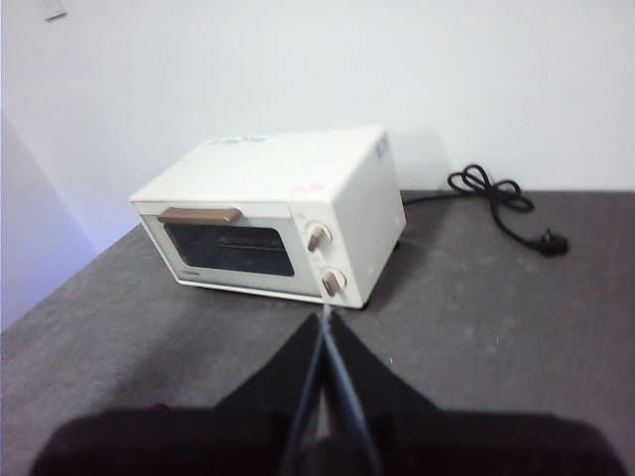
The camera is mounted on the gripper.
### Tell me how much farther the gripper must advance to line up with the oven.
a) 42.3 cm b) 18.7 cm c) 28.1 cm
a)

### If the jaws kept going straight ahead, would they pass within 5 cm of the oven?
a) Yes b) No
b)

